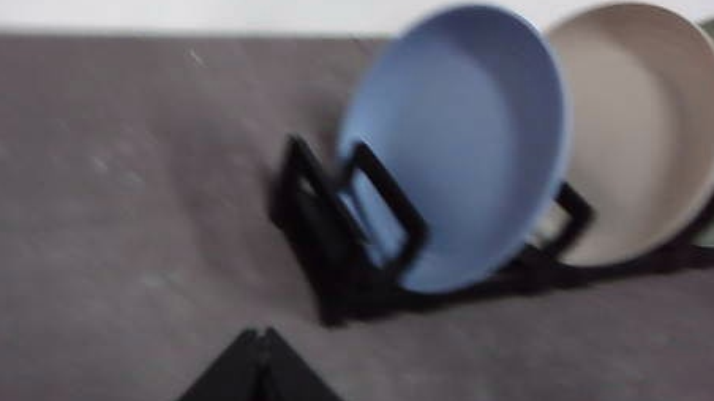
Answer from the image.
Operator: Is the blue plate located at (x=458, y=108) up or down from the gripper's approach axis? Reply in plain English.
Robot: The gripper should go down.
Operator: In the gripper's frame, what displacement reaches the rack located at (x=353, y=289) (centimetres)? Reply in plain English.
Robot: You'd move 6.1 centimeters right, 14.4 centimeters down and 31.6 centimeters forward.
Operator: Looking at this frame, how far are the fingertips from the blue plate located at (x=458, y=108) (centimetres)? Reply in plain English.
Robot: approx 43.0 centimeters
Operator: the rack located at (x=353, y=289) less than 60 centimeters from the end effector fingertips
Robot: Yes
